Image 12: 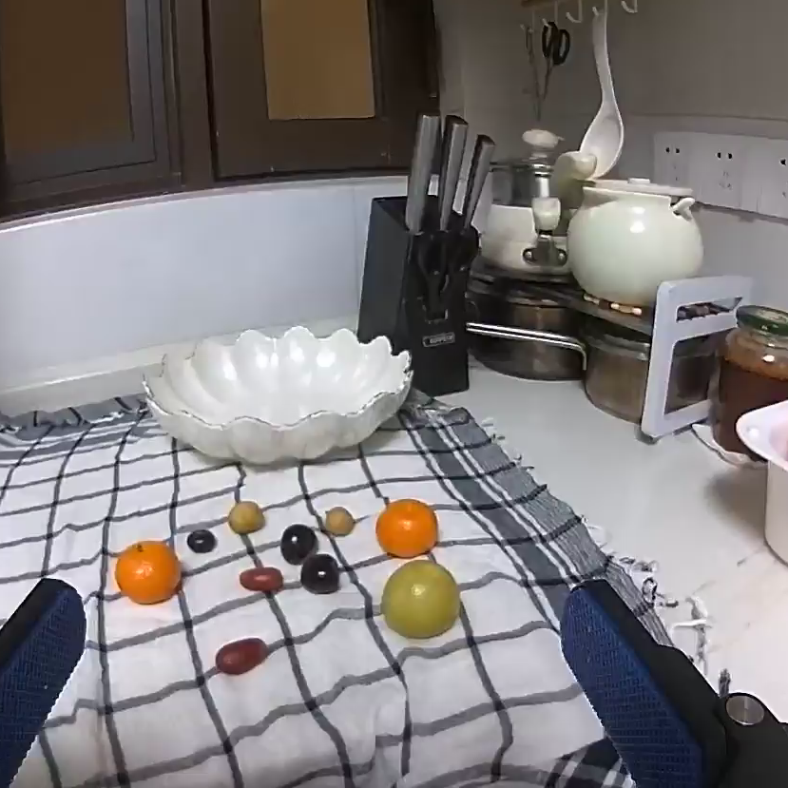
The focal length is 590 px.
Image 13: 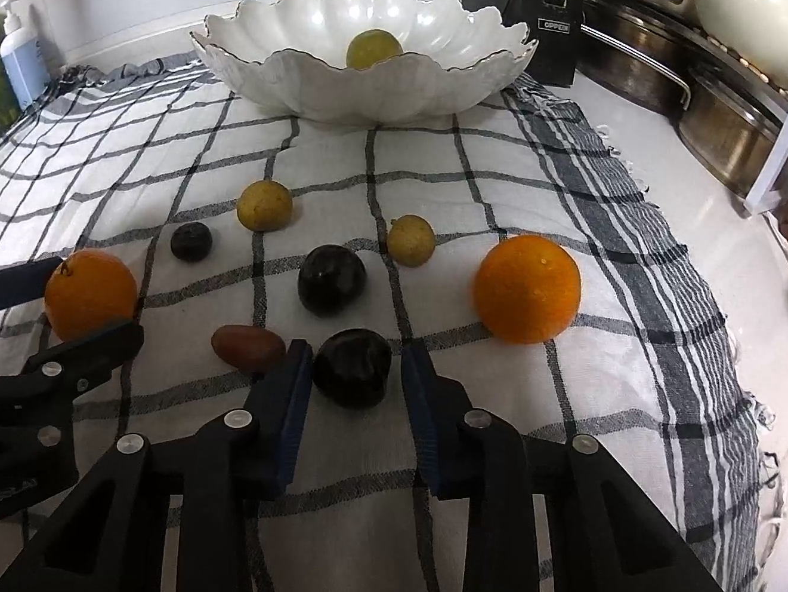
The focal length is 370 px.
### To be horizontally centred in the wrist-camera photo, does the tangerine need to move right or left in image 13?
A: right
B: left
B

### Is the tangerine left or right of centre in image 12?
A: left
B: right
A

